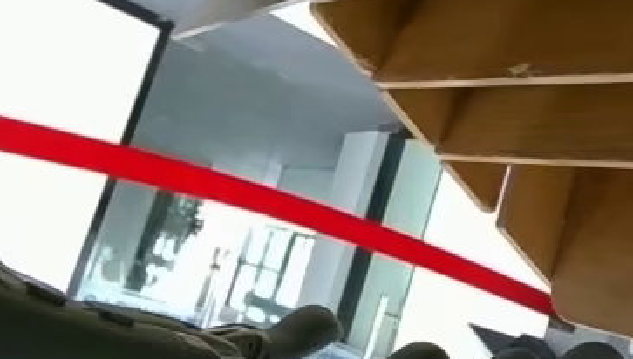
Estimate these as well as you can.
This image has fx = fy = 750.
* **the point at [393, 182] z distance from camera:** 3.929 m
* **estimated depth of the point at [548, 13]:** 0.137 m
* **the point at [475, 18] ↔ the point at [532, 30] distance:** 0.018 m
* **closer to camera (the point at [72, 149] vs the point at [475, 18]):** The point at [475, 18]
